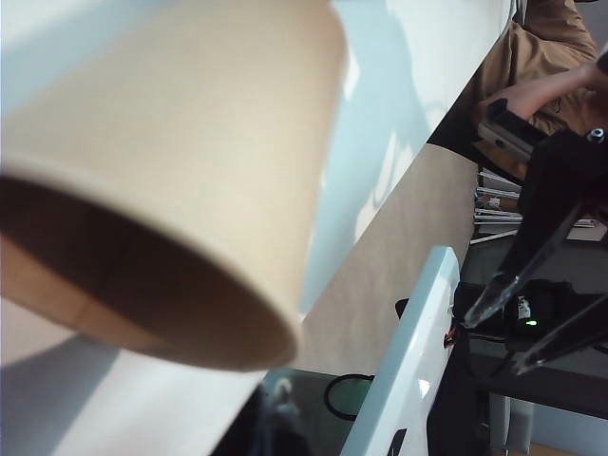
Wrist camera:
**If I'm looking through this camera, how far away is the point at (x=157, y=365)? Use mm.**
The camera is 147 millimeters from the point at (x=157, y=365).

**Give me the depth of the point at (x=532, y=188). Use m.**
0.200 meters from the camera.

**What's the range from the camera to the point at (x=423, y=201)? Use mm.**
It's about 3283 millimeters away.

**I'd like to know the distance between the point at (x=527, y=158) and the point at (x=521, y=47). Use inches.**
They're about 43.1 inches apart.

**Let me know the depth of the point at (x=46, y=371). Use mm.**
Approximately 114 millimeters.

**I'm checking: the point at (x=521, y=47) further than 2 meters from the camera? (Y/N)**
N

